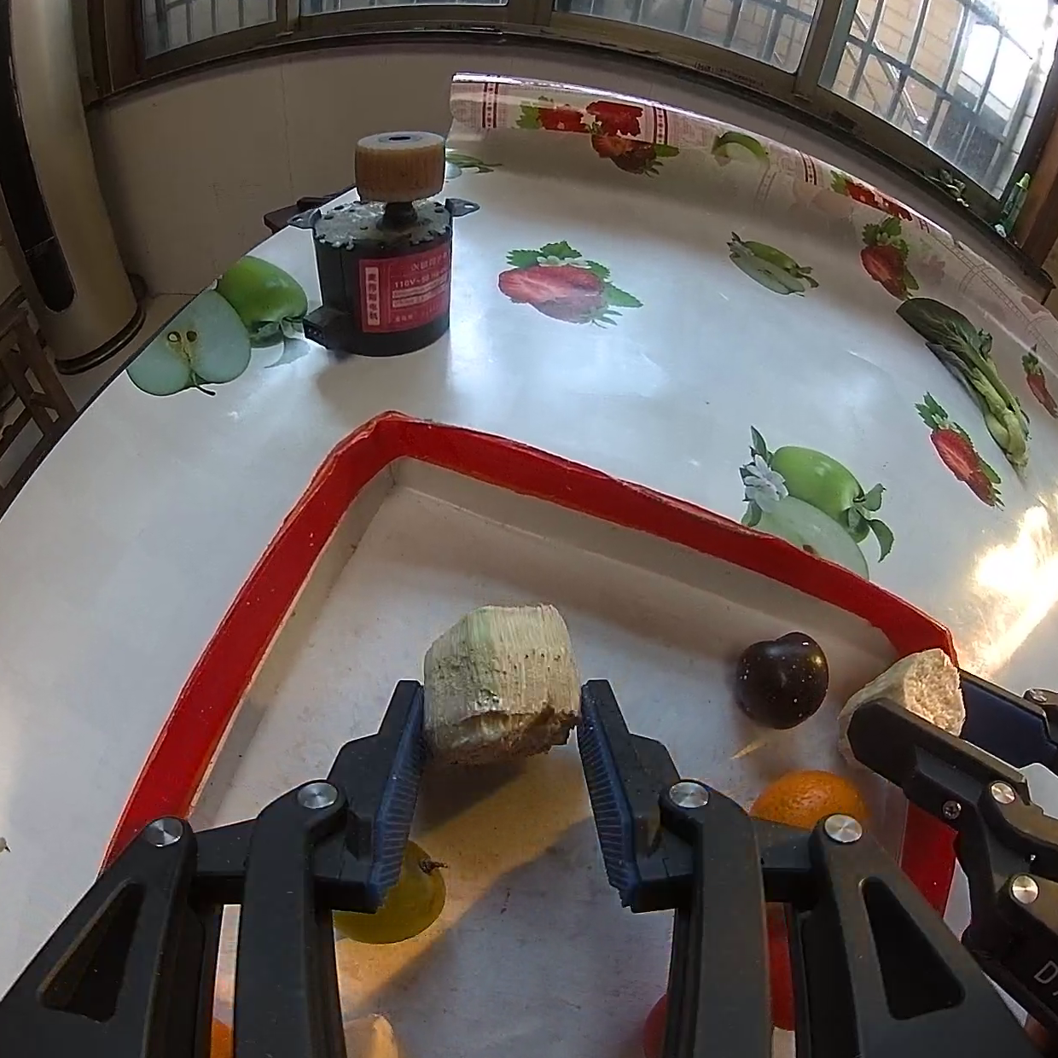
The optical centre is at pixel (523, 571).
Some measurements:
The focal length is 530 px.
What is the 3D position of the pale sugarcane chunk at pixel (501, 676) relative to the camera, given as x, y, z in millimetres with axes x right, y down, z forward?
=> 0, 23, 102
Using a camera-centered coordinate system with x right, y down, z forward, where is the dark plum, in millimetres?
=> 74, 31, 123
